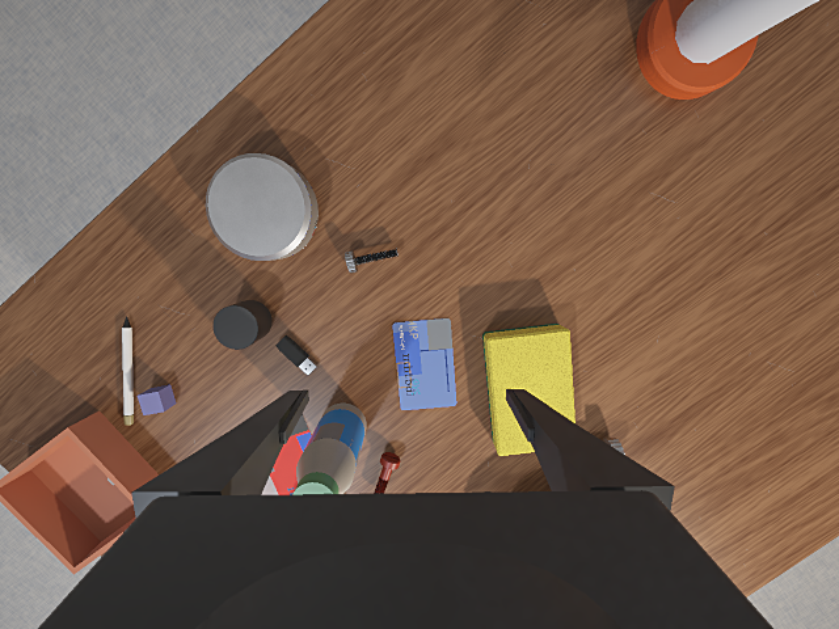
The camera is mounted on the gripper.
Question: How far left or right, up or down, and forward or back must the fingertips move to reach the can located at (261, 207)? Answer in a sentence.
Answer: Expressed in the hand's own frame, the displacement to the can located at (261, 207) is 117mm to the left, 76mm up and 192mm forward.

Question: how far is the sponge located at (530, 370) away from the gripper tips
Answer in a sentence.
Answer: Right now, the sponge located at (530, 370) is 224mm from the gripper tips.

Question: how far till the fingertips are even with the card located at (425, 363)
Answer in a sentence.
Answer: The remaining forward travel before the fingers are even with the card located at (425, 363) is 215mm.

